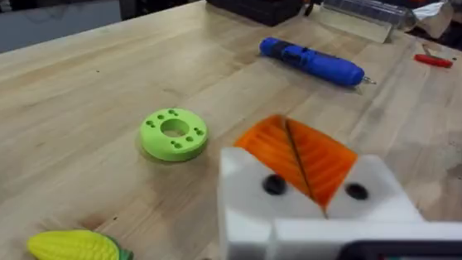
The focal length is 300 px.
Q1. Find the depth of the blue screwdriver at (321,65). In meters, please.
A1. approx. 0.569 m

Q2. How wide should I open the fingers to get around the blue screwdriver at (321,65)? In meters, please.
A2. approx. 0.042 m

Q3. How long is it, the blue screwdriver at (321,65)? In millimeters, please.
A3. approx. 242 mm

